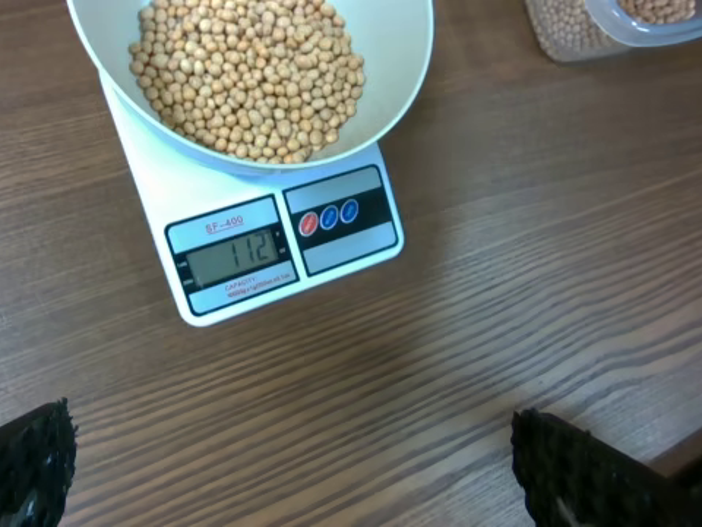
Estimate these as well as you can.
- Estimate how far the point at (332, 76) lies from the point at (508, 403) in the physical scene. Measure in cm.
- 26 cm
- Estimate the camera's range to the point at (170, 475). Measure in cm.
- 27 cm
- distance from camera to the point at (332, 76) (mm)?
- 264 mm
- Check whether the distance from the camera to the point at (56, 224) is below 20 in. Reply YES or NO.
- YES
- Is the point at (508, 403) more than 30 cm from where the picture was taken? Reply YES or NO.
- YES
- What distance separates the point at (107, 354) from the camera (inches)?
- 10 in
